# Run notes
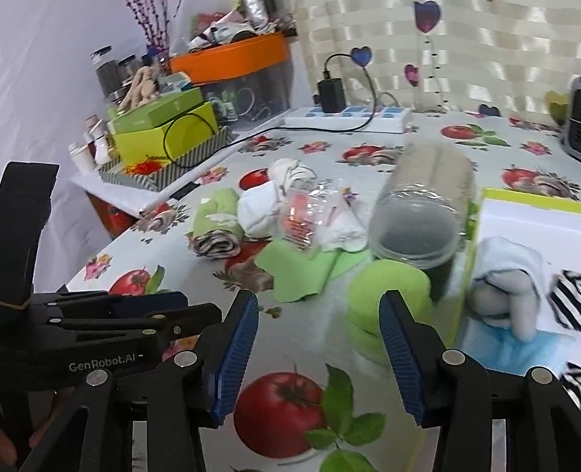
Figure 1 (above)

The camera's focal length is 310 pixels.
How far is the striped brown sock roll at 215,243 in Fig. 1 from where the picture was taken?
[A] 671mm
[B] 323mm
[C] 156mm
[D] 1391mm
B
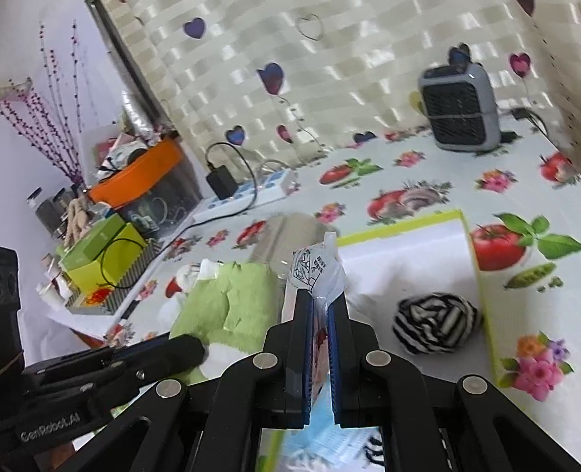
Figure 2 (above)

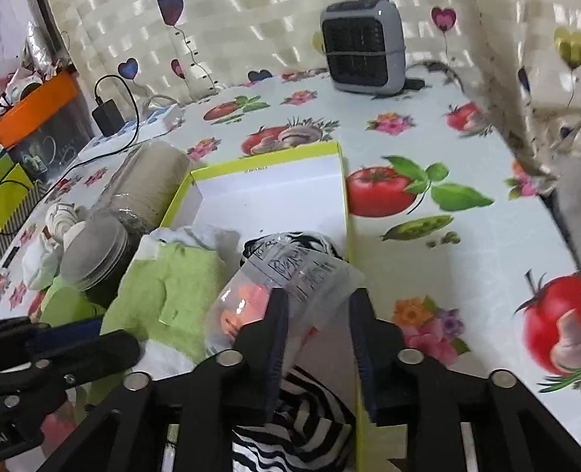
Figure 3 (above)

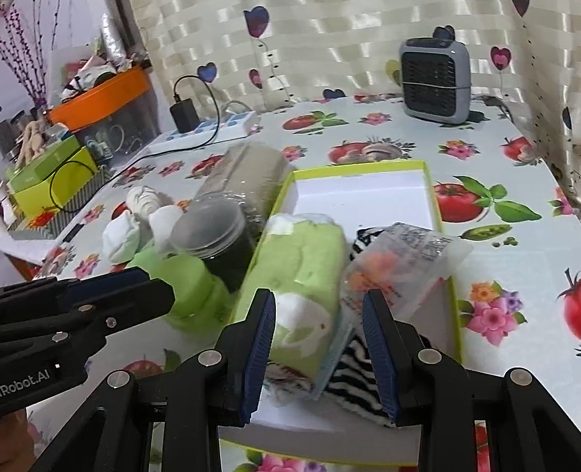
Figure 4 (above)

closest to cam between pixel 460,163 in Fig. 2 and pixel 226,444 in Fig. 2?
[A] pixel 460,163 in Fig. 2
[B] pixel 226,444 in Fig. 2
B
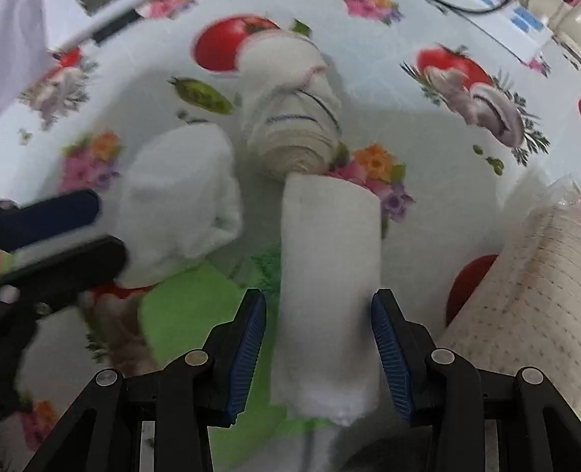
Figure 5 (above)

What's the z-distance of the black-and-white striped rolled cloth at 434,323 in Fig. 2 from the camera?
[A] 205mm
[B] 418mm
A
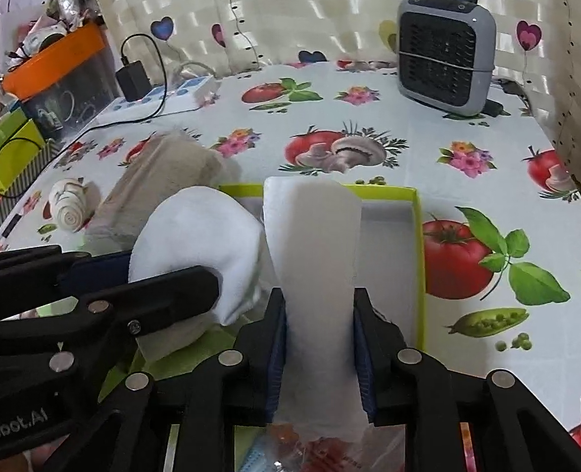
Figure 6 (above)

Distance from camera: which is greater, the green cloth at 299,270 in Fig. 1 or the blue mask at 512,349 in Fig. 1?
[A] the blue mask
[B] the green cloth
B
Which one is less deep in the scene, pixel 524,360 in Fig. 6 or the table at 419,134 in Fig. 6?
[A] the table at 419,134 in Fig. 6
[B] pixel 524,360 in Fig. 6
B
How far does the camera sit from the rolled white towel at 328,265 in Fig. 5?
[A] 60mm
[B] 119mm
B
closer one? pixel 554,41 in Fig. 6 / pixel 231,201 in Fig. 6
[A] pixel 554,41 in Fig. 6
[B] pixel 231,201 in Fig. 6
B
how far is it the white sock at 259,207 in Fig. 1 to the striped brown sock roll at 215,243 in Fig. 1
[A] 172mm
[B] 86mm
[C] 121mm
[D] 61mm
D
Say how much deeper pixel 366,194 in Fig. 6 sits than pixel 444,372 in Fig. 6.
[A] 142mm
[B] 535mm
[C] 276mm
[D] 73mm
A
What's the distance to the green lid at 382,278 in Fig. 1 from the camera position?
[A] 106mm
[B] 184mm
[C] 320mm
B
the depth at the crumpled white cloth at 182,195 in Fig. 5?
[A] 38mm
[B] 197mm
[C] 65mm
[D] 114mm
D
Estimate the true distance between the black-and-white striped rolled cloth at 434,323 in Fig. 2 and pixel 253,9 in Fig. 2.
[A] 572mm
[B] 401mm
A
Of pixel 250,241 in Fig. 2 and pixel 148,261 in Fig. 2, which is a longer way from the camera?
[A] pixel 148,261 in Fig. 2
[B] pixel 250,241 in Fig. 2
A
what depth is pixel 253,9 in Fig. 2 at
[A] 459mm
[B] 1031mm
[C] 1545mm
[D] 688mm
A
